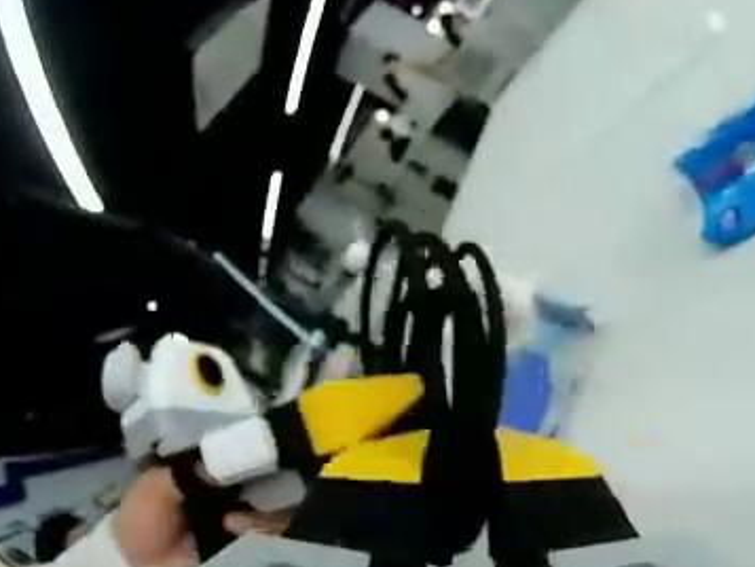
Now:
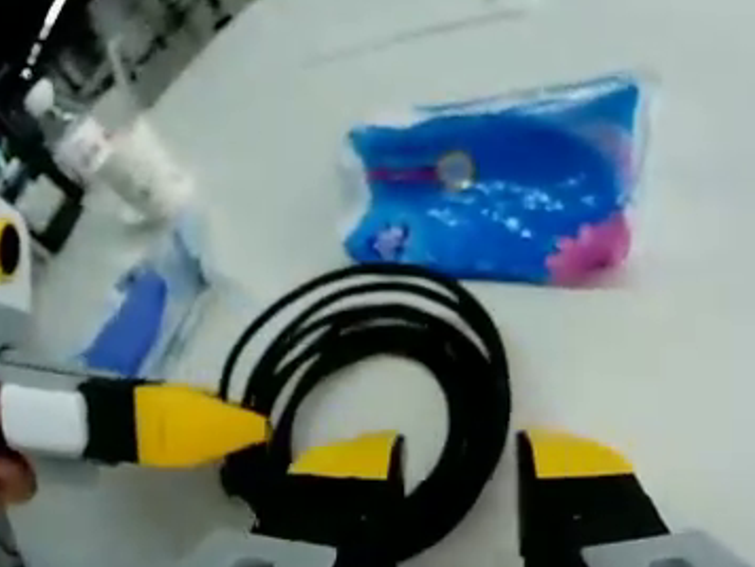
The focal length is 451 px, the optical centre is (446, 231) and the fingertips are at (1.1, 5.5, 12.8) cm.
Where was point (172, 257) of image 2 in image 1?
[542, 333]
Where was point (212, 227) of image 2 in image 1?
[572, 296]
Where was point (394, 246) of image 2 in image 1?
[734, 221]
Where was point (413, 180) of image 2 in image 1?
[723, 175]
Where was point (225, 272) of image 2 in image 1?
[605, 317]
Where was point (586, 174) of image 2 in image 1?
out of view
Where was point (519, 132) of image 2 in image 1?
out of view
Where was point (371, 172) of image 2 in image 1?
[695, 183]
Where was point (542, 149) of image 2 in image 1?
out of view
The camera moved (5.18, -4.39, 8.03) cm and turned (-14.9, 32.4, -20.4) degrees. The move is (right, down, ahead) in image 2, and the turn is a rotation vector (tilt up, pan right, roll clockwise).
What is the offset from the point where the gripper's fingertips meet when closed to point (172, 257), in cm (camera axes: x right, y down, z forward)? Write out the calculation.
Same point in image 1: (542, 333)
Lens distortion: too large to triangulate
Estimated depth ≈ 27.4 cm
Right of the camera ≈ -19.3 cm
Down from the camera ≈ 1.8 cm
From the fingertips = (right, down, depth) − fingertips = (-19.3, 1.8, 27.4) − (1.1, 5.5, 12.8) = (-20.4, -3.7, 14.6) cm
Between the fingers? no
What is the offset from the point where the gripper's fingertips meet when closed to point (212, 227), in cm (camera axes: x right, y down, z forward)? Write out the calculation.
Same point in image 1: (572, 296)
Lens distortion: too large to triangulate
Estimated depth ≈ 29.4 cm
Right of the camera ≈ -16.9 cm
Down from the camera ≈ -0.3 cm
From the fingertips = (right, down, depth) − fingertips = (-16.9, -0.3, 29.4) − (1.1, 5.5, 12.8) = (-18.0, -5.8, 16.6) cm
Between the fingers? no
